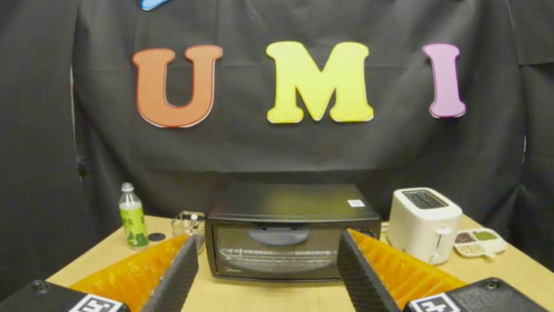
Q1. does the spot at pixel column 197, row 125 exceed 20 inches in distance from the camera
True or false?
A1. True

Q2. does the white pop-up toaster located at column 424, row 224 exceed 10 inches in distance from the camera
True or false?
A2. True

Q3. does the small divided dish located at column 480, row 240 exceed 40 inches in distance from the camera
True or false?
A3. False

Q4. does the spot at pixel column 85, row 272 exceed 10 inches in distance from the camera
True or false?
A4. True

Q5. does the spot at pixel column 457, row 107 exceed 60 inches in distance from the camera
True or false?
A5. False

